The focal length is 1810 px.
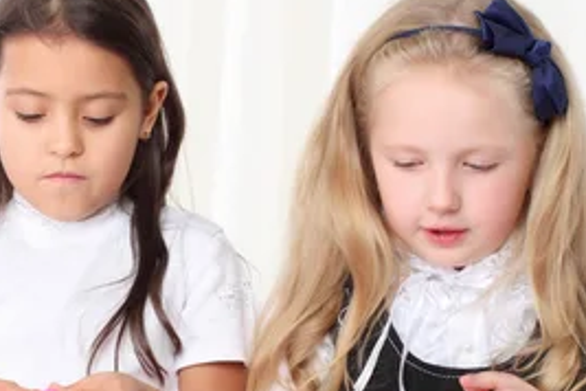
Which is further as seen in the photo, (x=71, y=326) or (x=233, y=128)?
(x=233, y=128)

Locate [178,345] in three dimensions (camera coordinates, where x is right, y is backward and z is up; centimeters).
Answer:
(-12, -183, -15)

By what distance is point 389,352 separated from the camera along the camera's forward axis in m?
1.75

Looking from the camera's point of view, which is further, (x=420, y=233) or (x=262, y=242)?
(x=262, y=242)

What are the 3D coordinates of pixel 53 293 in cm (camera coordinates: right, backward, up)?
(-24, -183, -10)

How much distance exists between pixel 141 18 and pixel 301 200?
0.25m

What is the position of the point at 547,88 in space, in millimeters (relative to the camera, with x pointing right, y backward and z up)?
(239, -1714, 100)

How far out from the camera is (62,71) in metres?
1.75

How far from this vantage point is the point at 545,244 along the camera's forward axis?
1731mm

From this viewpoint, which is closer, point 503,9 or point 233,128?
point 503,9

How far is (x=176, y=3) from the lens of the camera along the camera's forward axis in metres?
2.83

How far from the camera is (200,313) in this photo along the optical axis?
72.3 inches

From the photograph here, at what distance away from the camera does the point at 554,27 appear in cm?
280

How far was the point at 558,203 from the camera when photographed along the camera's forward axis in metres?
1.73

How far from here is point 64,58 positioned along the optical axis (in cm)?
176

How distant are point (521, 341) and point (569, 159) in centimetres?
18

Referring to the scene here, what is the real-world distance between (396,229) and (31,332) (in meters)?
0.38

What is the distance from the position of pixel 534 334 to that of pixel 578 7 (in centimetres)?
117

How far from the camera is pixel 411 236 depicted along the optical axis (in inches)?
68.2

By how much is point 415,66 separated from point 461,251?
7.1 inches

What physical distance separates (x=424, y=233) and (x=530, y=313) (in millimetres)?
130
